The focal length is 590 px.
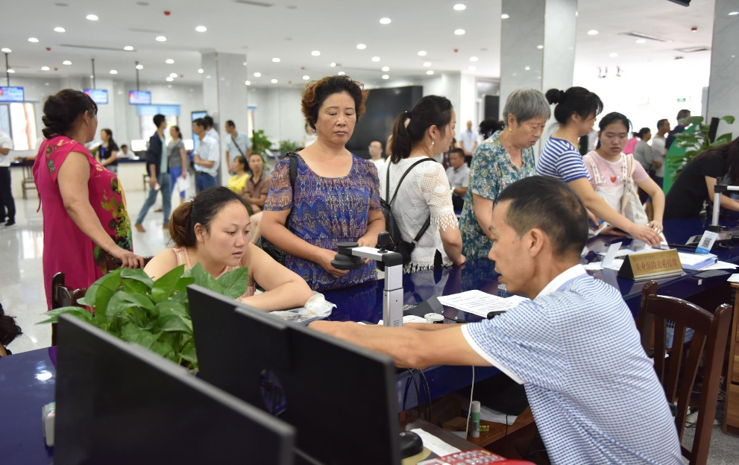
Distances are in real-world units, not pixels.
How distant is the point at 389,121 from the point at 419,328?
55.1ft

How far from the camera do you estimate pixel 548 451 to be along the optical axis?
1.30 metres

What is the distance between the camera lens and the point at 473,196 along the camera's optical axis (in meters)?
2.96

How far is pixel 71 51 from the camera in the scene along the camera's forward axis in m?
12.8

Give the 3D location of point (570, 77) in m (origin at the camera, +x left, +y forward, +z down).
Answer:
(-2.34, 6.81, -1.80)

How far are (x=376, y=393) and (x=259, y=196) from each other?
5.78m

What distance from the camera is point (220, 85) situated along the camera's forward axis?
485 inches

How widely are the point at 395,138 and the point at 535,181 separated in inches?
59.1

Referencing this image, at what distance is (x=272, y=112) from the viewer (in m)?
22.4

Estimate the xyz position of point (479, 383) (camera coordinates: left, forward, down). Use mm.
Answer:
(-402, 2146, 553)

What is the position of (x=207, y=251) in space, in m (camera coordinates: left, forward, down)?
(0.56, 2.03, 0.07)

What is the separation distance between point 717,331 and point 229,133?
9.98 m

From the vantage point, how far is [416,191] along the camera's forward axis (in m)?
2.66

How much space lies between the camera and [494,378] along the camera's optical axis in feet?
6.88

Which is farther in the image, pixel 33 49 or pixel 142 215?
pixel 33 49

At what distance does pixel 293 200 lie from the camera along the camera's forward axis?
238 cm

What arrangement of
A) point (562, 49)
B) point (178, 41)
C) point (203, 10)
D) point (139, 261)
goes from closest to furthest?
point (139, 261)
point (562, 49)
point (203, 10)
point (178, 41)

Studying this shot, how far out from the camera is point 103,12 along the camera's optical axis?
874 centimetres

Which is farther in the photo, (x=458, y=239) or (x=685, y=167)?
(x=685, y=167)

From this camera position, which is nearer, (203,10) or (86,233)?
(86,233)

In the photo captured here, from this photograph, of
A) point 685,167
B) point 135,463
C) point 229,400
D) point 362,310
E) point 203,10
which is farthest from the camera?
point 203,10

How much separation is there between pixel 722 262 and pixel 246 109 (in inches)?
428

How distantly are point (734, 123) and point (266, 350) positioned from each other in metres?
6.58
